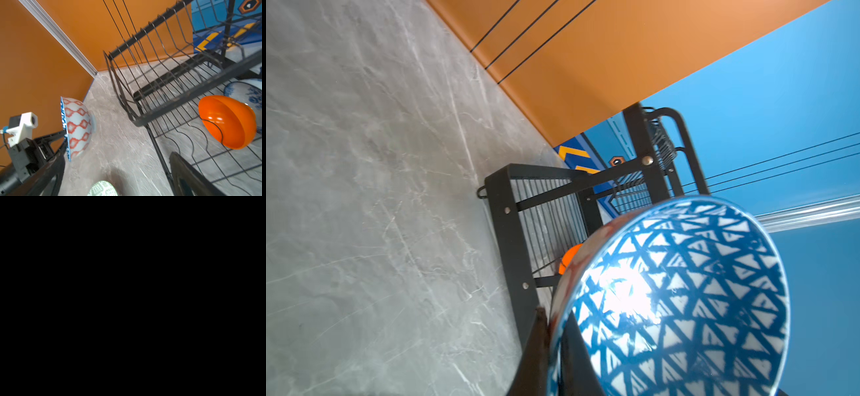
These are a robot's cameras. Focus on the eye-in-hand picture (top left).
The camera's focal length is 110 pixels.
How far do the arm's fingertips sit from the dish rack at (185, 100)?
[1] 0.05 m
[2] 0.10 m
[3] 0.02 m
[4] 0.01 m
[2]
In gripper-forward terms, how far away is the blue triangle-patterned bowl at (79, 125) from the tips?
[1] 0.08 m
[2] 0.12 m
[1]
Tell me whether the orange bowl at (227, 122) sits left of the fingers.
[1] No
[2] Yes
[1]
